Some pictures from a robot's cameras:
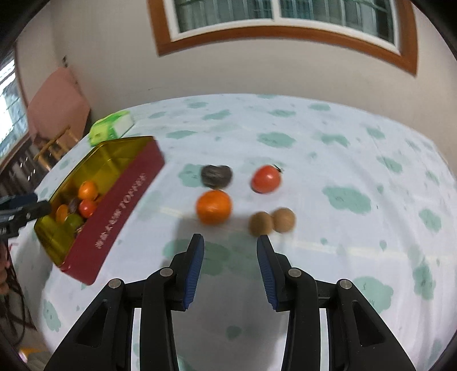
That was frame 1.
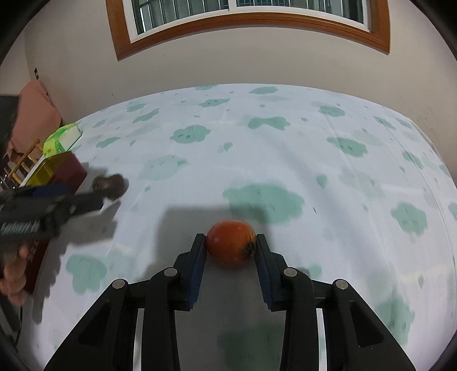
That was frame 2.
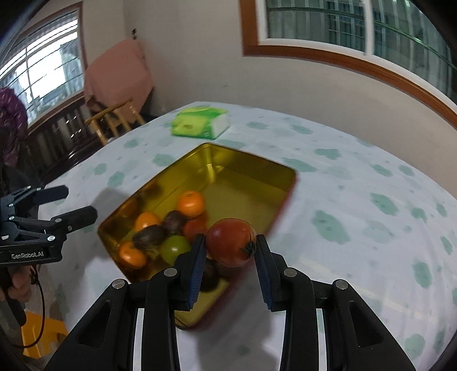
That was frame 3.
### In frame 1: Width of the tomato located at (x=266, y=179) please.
34 mm

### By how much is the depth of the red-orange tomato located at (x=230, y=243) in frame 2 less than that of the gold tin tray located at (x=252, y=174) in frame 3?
189 mm

